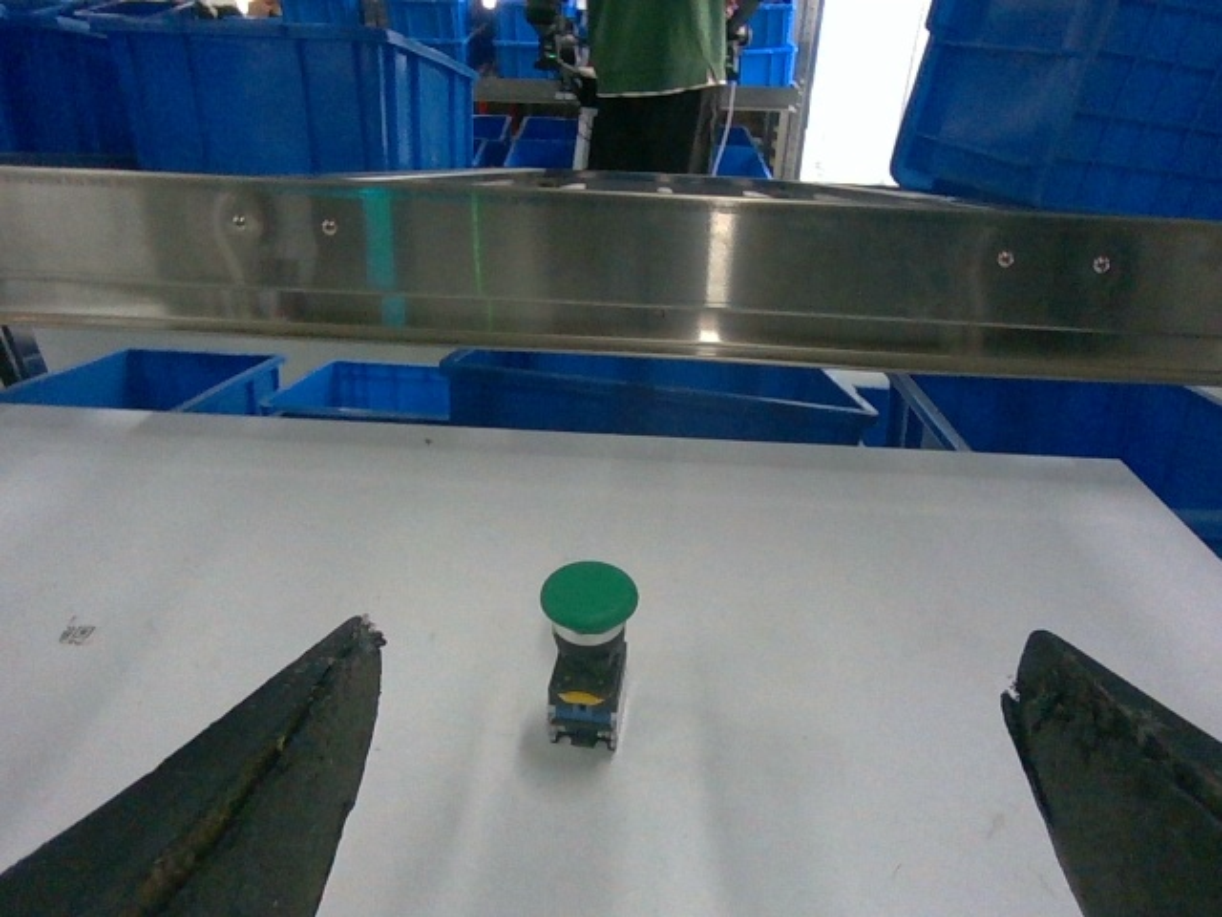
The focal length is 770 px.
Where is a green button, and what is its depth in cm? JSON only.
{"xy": [589, 648], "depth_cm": 29.9}
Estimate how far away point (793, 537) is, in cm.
47.0
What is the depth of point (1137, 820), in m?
0.08
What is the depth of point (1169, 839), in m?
0.07
